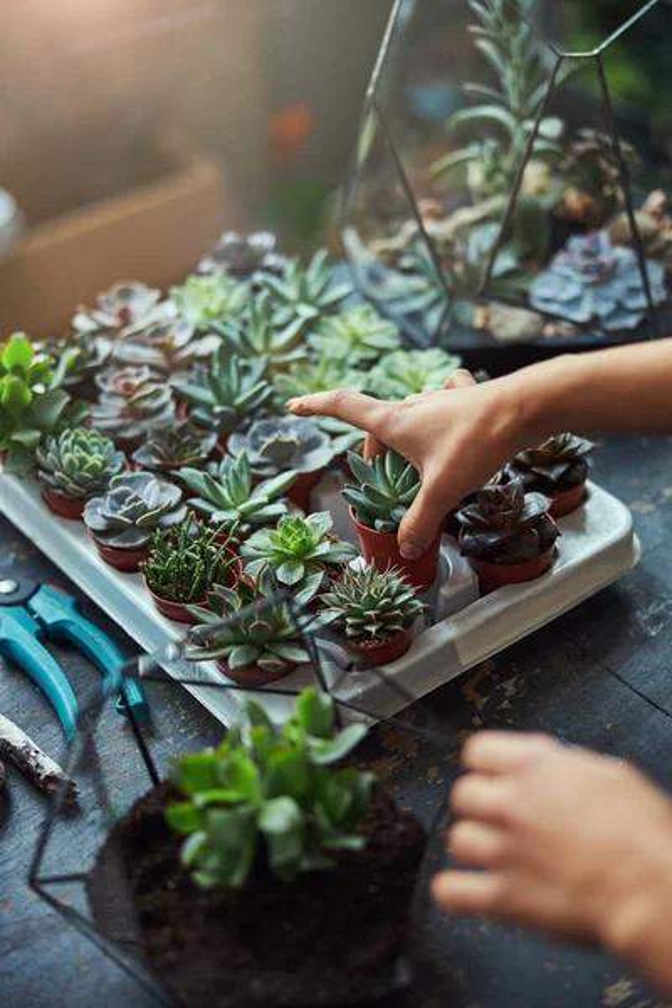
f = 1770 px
The z-distance from the camera to the small plastic pot at (511, 572) is 1.089 meters.
From where the picture was taken, the terracotta pot at (393, 558) is about 1.074 meters away.
Between the small plastic pot at (511, 572) and the echeveria rosette at (597, 284), the distance is 0.323 meters.
The segment joining the green succulent plant at (271, 797) and the terracotta pot at (393, 558) has a length of 0.253 meters.
Depth-wise, of the point at (669, 657) and the green succulent plant at (271, 797), the nearer is the green succulent plant at (271, 797).
